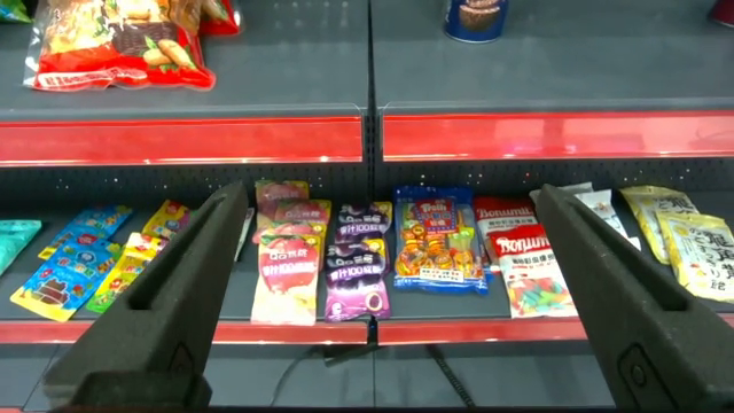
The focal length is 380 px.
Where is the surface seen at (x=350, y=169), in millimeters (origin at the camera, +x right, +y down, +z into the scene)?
(-31, -95, 769)

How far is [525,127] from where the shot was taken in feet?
1.083

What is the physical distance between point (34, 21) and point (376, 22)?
15.14 inches

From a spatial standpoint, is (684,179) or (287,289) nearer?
(287,289)

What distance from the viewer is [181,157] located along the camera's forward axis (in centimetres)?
34.9

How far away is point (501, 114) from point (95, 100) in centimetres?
38.0

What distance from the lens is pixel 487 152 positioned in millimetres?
338

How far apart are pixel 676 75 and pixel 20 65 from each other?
0.685 m

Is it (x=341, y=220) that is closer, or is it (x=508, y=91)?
(x=508, y=91)

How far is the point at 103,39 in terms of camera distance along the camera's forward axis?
14.03 inches

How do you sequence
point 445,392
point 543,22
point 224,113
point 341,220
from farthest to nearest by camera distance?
point 445,392 → point 341,220 → point 543,22 → point 224,113

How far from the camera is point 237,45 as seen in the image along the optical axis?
432 mm

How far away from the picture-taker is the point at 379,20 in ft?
1.533

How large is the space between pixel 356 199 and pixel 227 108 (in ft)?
1.572

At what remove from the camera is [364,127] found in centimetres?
33.8

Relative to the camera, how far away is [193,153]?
1.139 ft

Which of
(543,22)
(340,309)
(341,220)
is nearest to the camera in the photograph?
(543,22)

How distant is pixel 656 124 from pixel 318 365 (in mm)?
853

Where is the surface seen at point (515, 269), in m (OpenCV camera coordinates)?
(0.264, 0.093, 0.658)

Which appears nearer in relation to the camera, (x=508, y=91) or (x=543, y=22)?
(x=508, y=91)

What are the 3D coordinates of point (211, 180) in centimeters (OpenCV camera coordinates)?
(-33.3, -7.6, 81.1)

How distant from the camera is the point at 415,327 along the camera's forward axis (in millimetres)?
632

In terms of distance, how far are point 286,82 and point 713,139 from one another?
39.7 centimetres
